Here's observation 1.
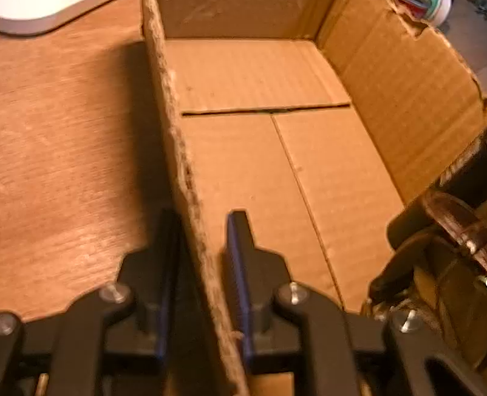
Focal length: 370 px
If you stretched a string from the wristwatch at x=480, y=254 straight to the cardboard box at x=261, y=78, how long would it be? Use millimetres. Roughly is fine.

142 mm

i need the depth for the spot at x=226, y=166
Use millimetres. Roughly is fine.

160 mm

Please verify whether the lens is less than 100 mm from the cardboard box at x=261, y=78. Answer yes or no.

no

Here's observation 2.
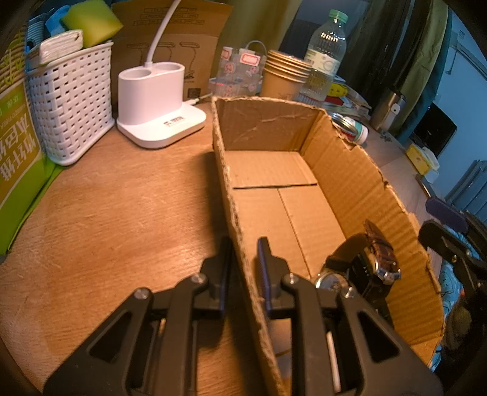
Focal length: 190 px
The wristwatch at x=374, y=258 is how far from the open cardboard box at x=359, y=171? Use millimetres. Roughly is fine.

95 mm

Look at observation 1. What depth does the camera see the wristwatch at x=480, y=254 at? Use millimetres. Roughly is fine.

90 mm

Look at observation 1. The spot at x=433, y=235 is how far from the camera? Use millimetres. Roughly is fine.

105 mm

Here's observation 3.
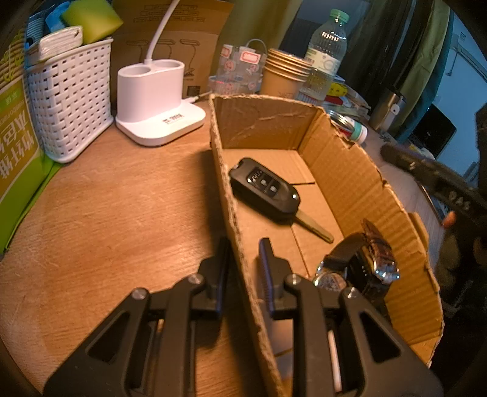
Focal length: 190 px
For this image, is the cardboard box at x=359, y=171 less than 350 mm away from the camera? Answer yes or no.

yes

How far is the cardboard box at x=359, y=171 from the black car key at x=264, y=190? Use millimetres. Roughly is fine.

90 mm

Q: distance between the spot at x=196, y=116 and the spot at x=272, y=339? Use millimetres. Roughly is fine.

241 mm

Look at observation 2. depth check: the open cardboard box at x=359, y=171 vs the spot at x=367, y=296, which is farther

the open cardboard box at x=359, y=171

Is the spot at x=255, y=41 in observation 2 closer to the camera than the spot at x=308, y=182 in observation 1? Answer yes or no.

no

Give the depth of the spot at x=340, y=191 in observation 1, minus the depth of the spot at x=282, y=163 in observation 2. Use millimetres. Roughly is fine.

-35 mm

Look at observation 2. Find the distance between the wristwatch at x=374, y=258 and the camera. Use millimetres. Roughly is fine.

80 mm

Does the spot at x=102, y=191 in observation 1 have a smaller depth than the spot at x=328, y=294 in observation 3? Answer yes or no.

no

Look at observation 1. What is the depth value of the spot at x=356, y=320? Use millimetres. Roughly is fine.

83 mm

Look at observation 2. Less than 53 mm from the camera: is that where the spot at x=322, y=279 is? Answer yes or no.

no

